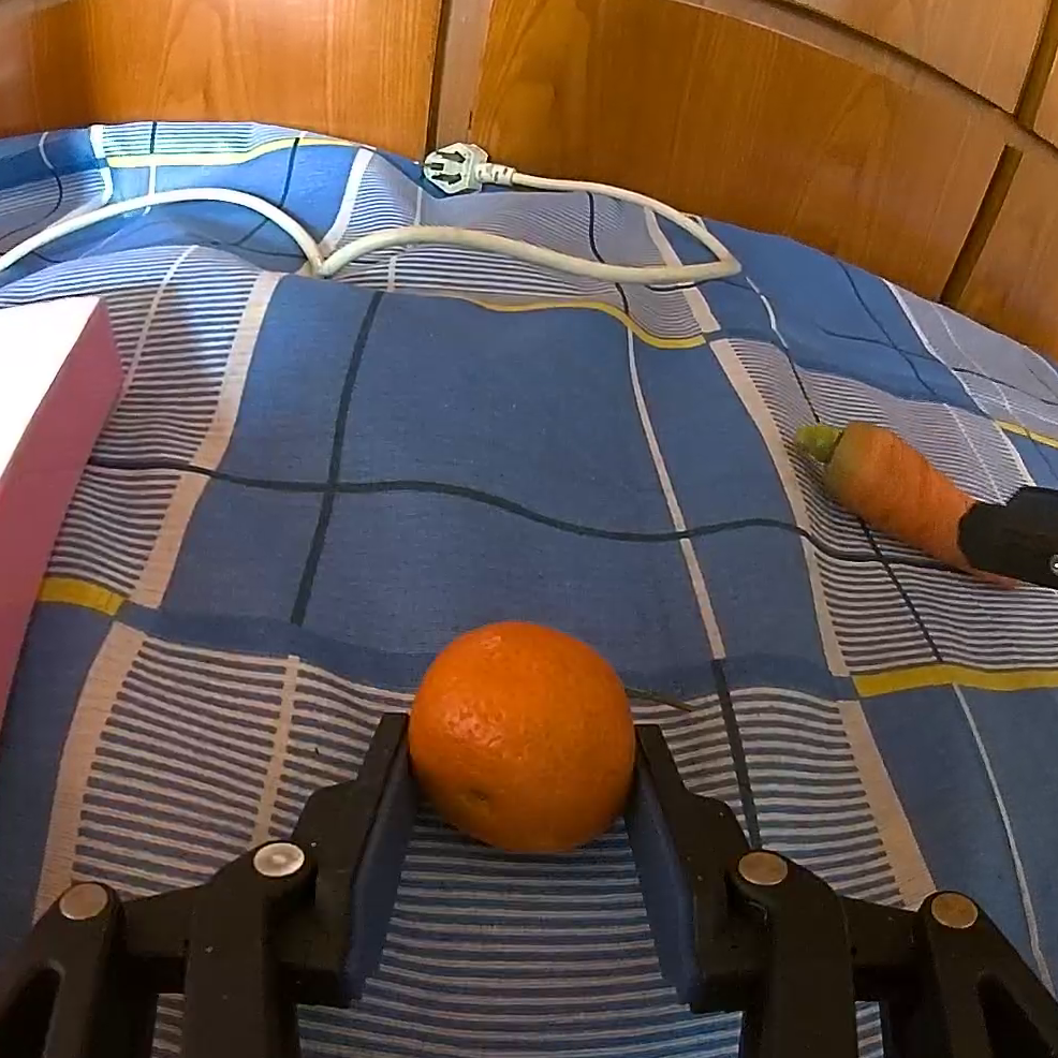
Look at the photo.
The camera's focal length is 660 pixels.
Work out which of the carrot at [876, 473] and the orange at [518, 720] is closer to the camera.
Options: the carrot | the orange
the orange
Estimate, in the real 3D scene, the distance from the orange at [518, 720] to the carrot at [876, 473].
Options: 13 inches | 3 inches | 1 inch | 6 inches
6 inches
